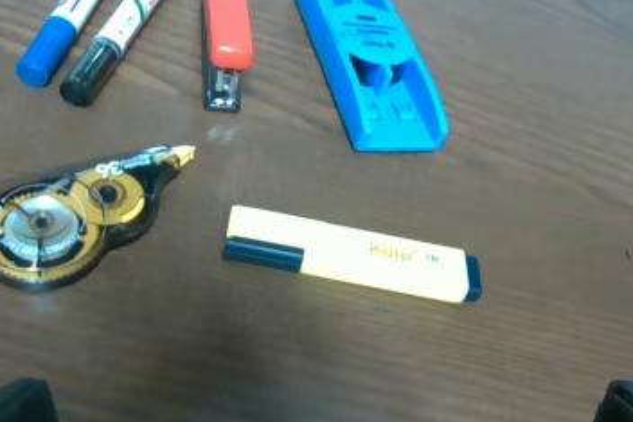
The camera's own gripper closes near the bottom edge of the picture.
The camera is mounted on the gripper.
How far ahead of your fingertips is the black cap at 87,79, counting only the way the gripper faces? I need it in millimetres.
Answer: 201
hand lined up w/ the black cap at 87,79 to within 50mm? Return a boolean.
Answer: false
